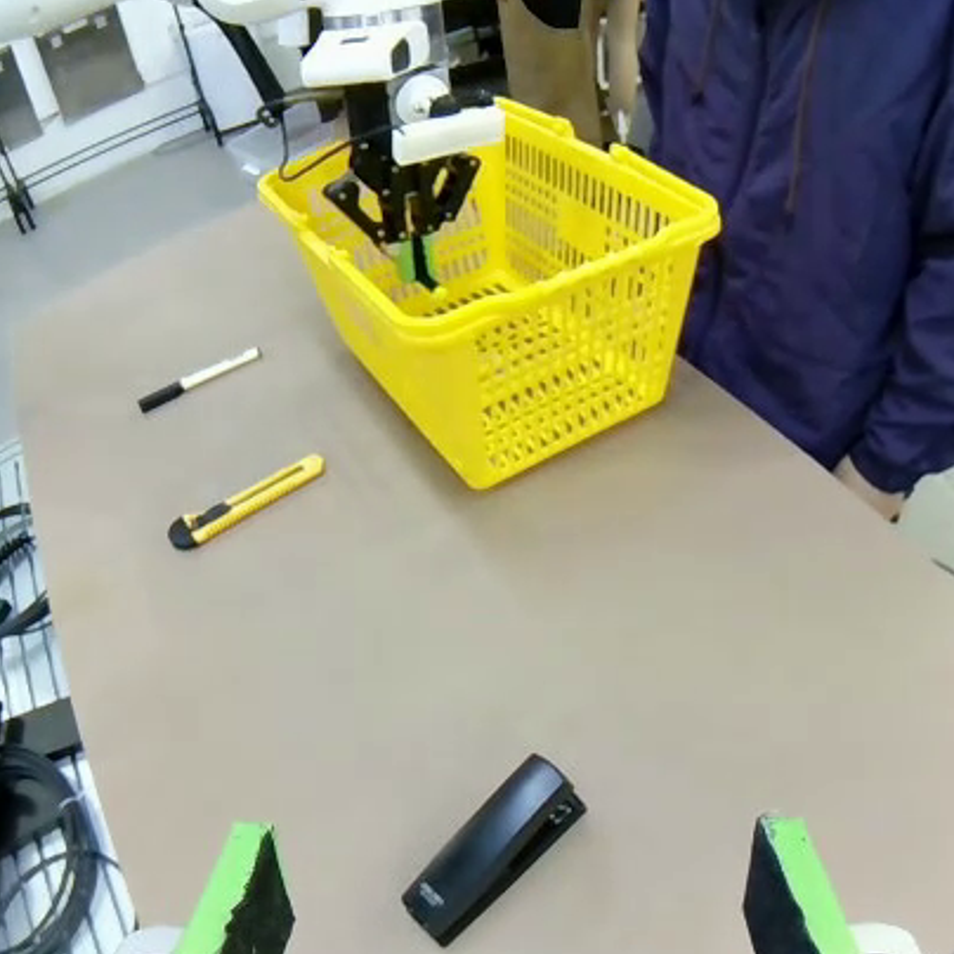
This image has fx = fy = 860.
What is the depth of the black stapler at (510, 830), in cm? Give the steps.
Real size ≈ 11.3 cm
Endpoints: (420, 922), (565, 776)
Size in the image = √((565 − 420)² + (922 − 776)²) = 206 px
Depth = focal length × real size ÷ size in the image = 860 × 11.3 ÷ 206 = 47.2 cm
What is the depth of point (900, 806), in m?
0.470
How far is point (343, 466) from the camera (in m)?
0.716
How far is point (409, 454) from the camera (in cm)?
71.4
